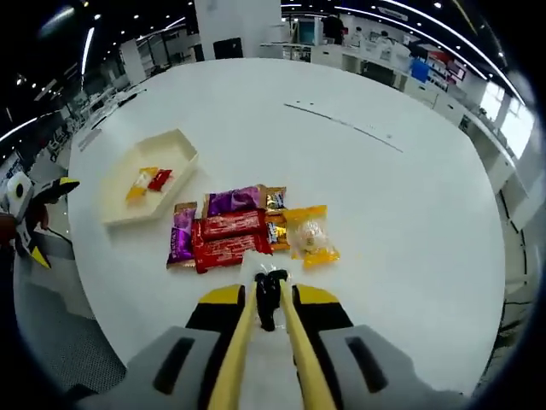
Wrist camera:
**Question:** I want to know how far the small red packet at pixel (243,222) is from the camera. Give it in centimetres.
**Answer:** Roughly 20.0 centimetres.

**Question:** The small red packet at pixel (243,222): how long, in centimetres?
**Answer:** Roughly 7.4 centimetres.

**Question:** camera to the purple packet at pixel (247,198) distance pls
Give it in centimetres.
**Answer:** Roughly 21.1 centimetres.

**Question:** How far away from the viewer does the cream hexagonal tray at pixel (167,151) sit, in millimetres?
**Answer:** Roughly 297 millimetres.

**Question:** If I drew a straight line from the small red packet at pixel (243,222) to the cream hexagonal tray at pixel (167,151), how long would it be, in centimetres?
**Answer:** Roughly 23.1 centimetres.

